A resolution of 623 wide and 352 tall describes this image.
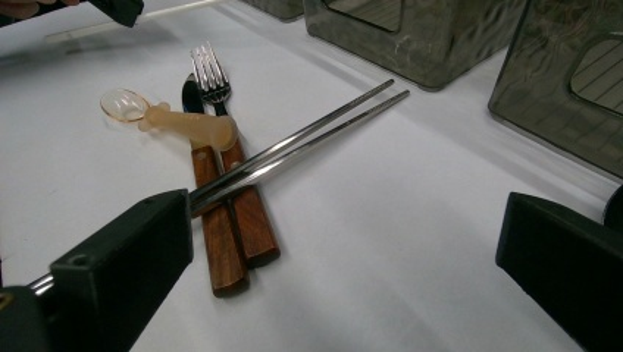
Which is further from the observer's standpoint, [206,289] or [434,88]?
[434,88]

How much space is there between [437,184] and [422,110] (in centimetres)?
6.2

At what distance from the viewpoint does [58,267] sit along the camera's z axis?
5.4cm

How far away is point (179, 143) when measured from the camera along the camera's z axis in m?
0.22

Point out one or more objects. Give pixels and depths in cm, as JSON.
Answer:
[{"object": "steel chopsticks", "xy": [294, 150], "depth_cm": 19.1}, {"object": "translucent amber spoon", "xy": [169, 116], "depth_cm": 20.6}]

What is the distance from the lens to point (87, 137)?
23.7 cm

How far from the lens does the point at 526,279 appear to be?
7.7 centimetres

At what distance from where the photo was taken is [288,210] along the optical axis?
16.8 centimetres

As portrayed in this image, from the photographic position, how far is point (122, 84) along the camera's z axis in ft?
0.93

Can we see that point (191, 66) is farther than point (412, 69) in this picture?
Yes

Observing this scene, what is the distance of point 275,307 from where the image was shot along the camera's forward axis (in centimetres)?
13.5

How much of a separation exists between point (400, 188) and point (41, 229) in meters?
0.20

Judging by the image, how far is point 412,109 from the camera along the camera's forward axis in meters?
0.21

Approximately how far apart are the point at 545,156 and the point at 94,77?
0.36m

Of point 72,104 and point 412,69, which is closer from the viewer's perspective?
point 412,69

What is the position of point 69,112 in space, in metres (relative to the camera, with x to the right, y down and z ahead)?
(-0.200, -0.053, 0.263)

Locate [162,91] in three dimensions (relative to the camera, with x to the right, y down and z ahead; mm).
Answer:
(-124, -70, 265)

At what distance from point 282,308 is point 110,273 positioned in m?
0.09
